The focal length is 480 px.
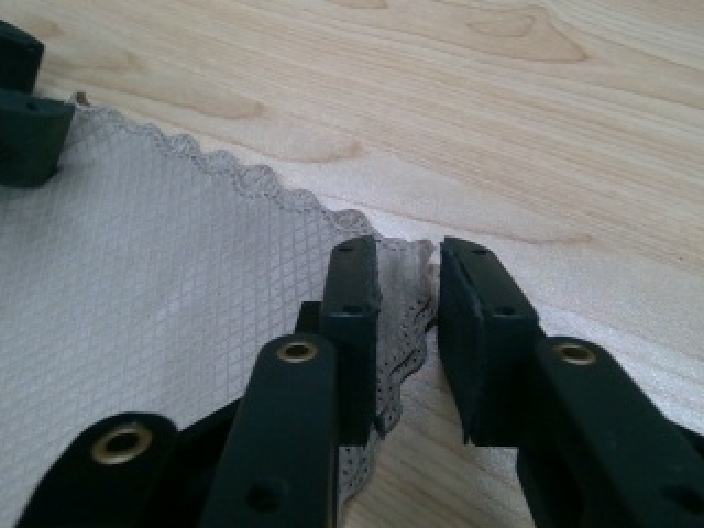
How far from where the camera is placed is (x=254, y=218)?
0.367 ft

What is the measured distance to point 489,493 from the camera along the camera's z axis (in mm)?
95

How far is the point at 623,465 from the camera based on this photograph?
1.97 inches

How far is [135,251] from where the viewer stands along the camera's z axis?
4.36 inches

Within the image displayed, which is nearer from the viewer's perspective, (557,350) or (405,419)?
(557,350)

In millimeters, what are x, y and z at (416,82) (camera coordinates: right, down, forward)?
(20, -55, 144)

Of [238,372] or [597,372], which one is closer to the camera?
[597,372]

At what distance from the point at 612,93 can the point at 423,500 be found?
12.3cm

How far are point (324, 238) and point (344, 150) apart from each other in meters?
0.04

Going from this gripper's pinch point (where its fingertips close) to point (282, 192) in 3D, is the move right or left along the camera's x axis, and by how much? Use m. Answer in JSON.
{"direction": "left", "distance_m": 0.030}

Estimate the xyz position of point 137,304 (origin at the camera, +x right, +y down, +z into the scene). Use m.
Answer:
(-0.046, 0.009, 0.104)

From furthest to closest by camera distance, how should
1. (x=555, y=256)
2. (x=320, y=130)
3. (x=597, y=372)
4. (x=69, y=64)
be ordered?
(x=69, y=64) → (x=320, y=130) → (x=555, y=256) → (x=597, y=372)

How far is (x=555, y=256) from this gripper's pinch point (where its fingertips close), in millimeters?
39

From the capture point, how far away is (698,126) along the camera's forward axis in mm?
130

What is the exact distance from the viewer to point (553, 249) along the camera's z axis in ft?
0.38

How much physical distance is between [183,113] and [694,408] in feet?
0.50

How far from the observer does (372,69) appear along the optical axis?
148 millimetres

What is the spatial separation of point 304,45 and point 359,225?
0.08m

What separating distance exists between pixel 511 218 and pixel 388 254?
39mm

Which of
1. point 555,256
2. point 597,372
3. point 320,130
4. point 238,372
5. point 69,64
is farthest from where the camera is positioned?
point 69,64

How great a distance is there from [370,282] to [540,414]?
0.03 metres

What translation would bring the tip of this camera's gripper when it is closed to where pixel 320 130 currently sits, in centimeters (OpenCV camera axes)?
(-2.2, -4.5, 2.7)

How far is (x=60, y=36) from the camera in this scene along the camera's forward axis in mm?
166

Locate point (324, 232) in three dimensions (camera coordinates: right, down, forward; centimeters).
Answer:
(-0.6, -0.7, 10.8)

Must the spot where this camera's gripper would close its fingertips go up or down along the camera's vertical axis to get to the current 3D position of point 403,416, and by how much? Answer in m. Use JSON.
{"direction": "down", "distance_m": 0.026}

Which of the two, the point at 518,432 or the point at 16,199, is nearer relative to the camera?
the point at 518,432

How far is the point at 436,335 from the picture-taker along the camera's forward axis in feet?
0.31
